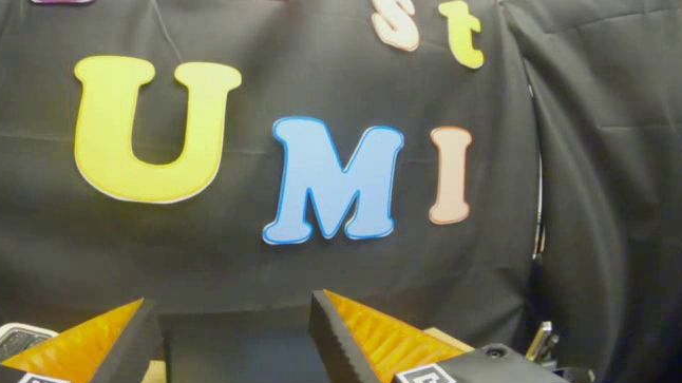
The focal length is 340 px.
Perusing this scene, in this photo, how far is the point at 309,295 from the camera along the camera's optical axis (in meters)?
0.788

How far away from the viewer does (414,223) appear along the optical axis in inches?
37.17

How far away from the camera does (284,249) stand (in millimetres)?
745

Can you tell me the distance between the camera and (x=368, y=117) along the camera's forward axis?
2.786 feet

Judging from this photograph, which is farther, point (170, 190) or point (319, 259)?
point (319, 259)

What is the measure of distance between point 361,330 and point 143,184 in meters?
0.590

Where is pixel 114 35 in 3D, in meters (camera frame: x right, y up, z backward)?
(-0.456, 0.379, -0.520)

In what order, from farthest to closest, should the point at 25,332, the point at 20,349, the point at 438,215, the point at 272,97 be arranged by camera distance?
the point at 438,215, the point at 272,97, the point at 25,332, the point at 20,349

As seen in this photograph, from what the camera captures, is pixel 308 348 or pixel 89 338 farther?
pixel 308 348

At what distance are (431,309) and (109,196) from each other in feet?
3.221

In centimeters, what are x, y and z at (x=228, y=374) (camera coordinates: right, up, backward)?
(-13.6, -31.6, -42.1)

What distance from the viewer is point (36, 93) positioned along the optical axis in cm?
44.3

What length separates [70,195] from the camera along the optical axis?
49.9 centimetres

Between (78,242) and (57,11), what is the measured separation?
59.8cm

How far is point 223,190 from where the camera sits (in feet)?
2.183

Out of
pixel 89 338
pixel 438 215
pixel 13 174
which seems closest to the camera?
pixel 89 338

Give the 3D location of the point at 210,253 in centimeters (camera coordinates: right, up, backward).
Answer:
(-26.3, -15.4, -65.9)

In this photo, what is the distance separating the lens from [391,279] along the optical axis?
912 millimetres

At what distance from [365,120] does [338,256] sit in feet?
1.264

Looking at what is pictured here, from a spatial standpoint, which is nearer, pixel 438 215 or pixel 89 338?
pixel 89 338

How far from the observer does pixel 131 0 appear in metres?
0.526

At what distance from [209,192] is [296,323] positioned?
0.363 m

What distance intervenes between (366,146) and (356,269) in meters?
0.350
